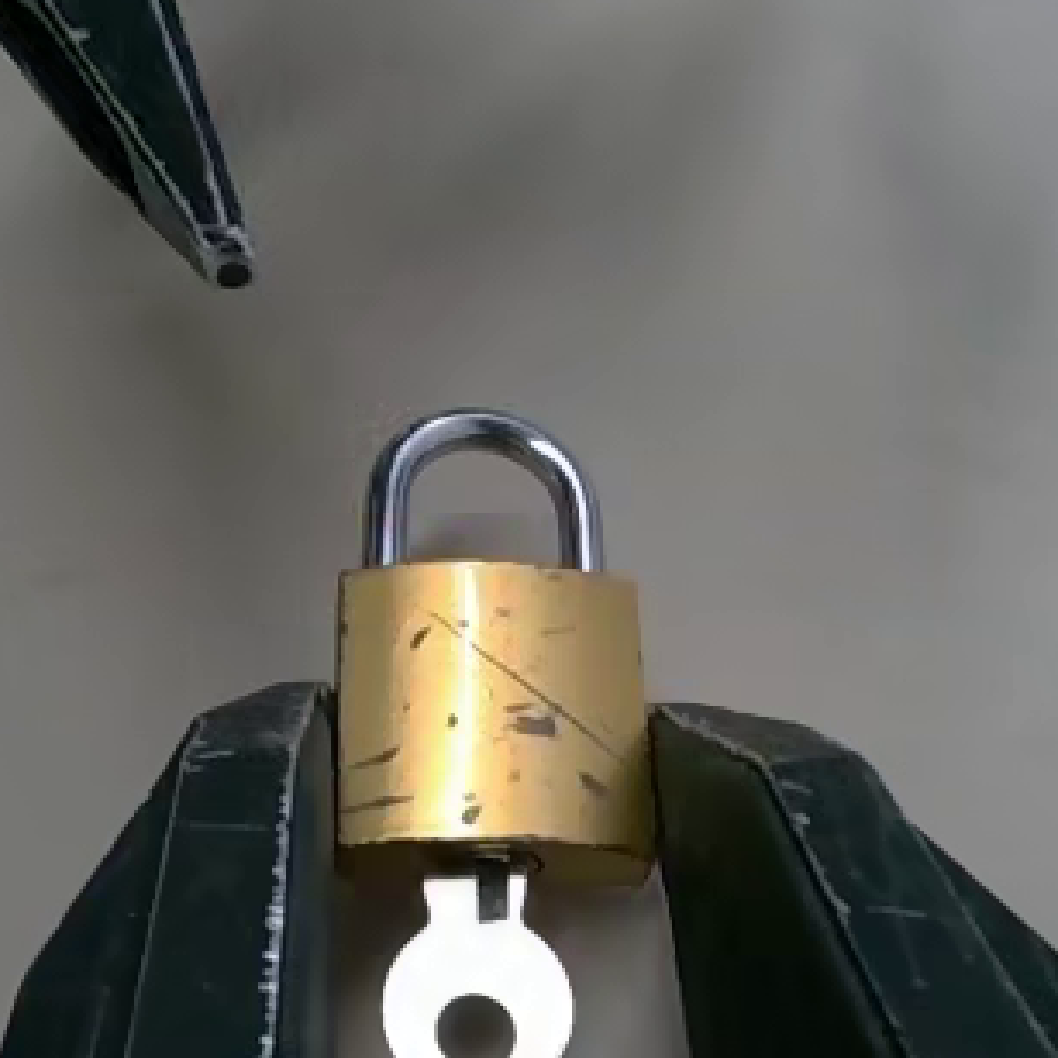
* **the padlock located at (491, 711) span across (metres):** 0.023
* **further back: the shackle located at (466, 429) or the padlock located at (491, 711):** shackle
